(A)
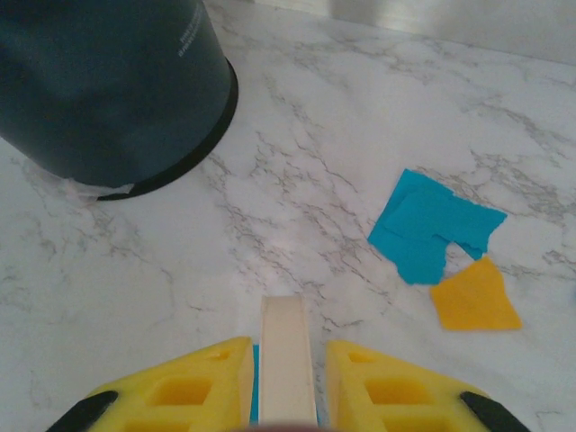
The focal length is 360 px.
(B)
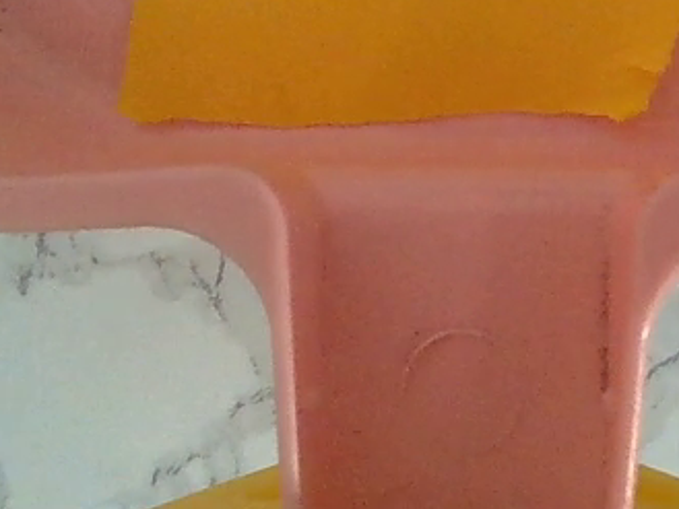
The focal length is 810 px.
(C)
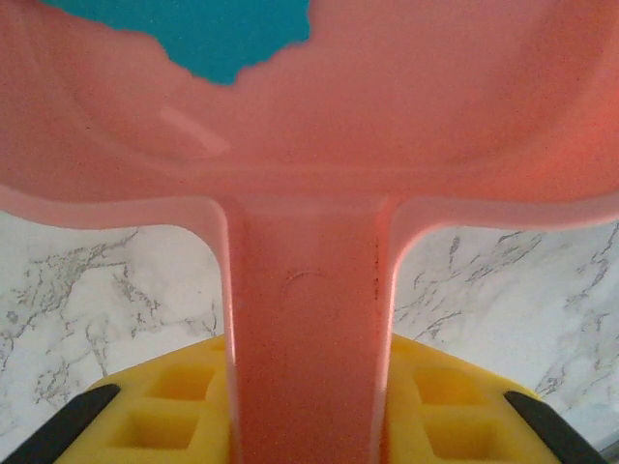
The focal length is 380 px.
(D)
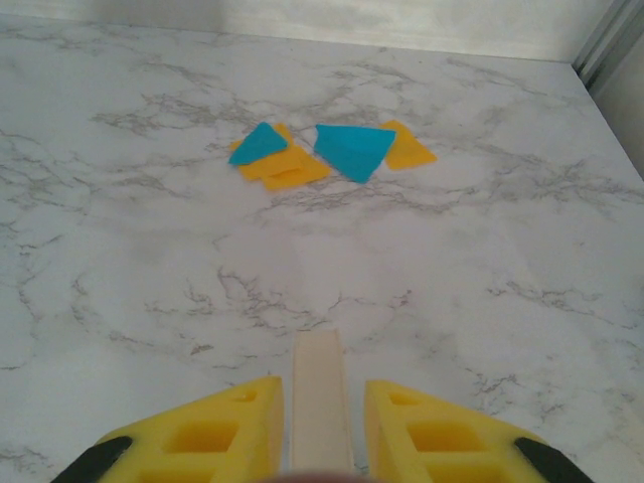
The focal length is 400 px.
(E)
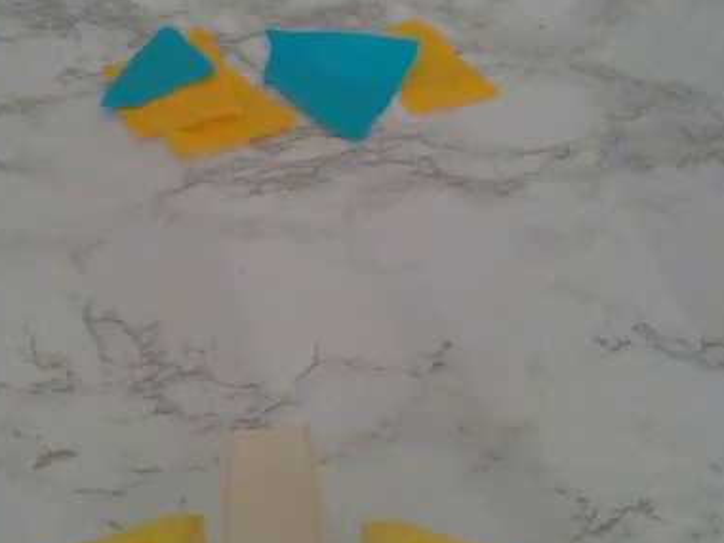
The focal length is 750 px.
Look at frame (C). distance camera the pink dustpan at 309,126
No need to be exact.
Roughly 90 millimetres.
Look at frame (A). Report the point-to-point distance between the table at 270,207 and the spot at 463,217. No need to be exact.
That's roughly 159 millimetres.
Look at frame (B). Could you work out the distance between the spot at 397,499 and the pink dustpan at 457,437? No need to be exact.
approx 7 millimetres
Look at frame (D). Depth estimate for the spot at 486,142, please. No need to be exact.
413 millimetres, roughly.
